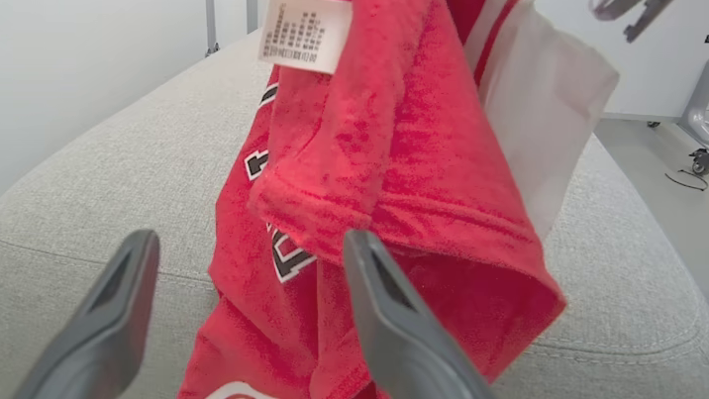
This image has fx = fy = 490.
### Tell me the distance between the camera and the hanging jersey located at x=385, y=166. Give it in cm.
14.9 cm.

### Estimate how far from the lens the point at x=337, y=211 is. Give it in cm.
Approximately 14.0 cm.

### When you look at this picture and think about how far things are from the camera, which would you say is nearer, the point at x=30, y=314 or the point at x=688, y=199?
That would be the point at x=30, y=314.

